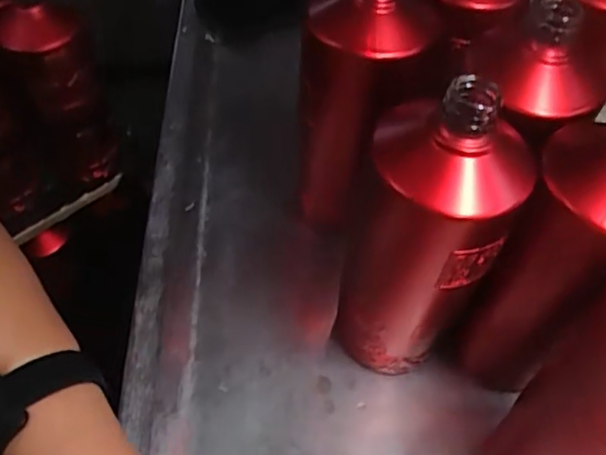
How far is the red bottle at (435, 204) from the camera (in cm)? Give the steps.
Edge pixels: (495, 85), (351, 356)
True size ≈ 18.2 cm
Size in pixels = √((495 − 351)² + (356 − 85)²) = 307 px
Focal length ≈ 600 px
Distance from the camera = focal length × true size ÷ size in pixels = 600 × 18.2 ÷ 307 = 35.6 cm
